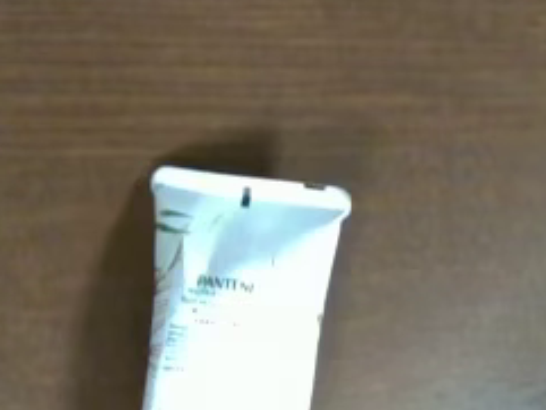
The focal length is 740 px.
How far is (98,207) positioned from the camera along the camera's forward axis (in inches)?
11.38

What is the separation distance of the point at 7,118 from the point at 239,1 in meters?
0.095

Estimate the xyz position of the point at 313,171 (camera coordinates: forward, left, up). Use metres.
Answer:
(0.300, -0.017, 0.013)

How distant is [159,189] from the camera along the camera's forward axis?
11.07 inches

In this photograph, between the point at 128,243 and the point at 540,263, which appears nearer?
the point at 128,243

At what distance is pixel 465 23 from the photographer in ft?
0.989

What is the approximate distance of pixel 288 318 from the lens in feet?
0.888

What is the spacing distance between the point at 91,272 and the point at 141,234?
24mm

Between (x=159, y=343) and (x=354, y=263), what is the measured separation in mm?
87

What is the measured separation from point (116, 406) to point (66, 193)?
0.087 metres

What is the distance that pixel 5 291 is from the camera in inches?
11.32

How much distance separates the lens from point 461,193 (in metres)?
0.310

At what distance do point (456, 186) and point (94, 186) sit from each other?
0.483ft

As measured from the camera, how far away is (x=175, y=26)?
28.5 centimetres

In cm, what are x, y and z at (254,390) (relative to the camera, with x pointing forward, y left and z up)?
(27.3, 0.6, -6.9)

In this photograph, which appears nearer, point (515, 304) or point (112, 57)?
point (112, 57)

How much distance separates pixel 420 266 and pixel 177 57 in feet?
0.428

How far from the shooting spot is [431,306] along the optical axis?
1.033ft

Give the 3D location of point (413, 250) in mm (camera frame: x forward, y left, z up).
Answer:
(310, -60, -19)

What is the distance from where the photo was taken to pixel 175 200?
0.278m
